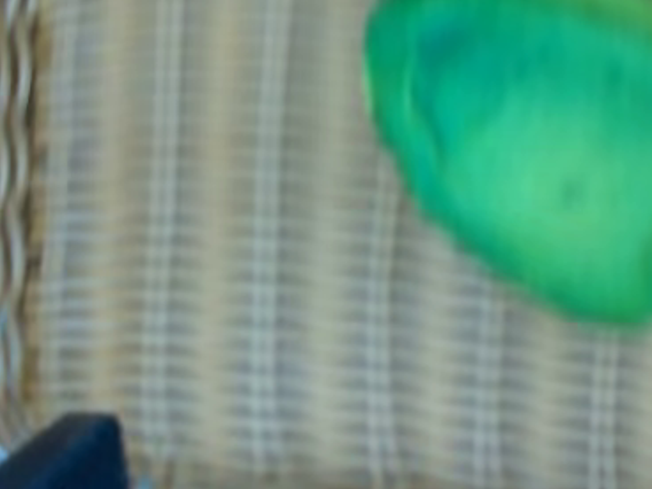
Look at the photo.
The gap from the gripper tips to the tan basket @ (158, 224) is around 14.8 centimeters.
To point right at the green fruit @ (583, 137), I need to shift 1.6 centimeters right and 1.5 centimeters up.
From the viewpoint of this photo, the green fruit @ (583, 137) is 17.6 centimeters away.
